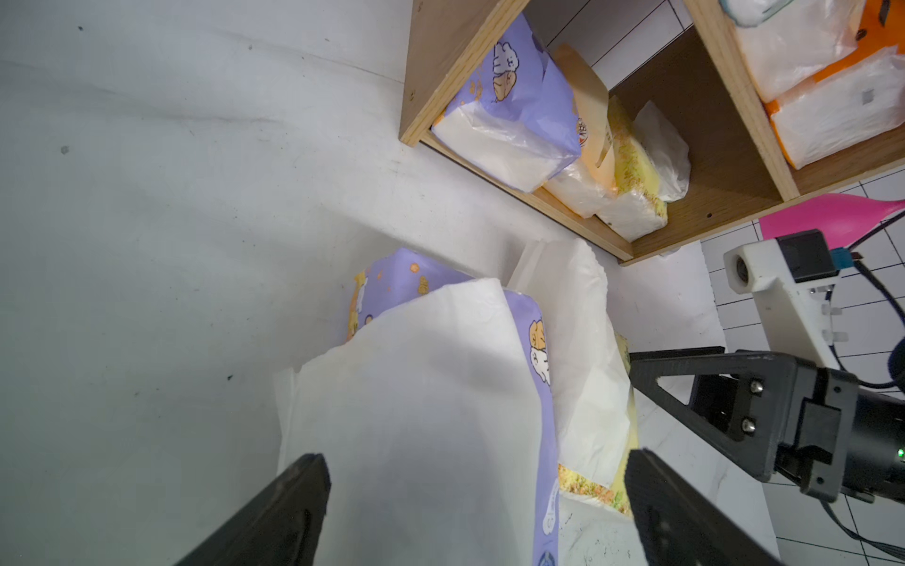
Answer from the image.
Query: How far is the purple pack seen at <403, 276> from where the fingertips are?
Result: roughly 2.7 in
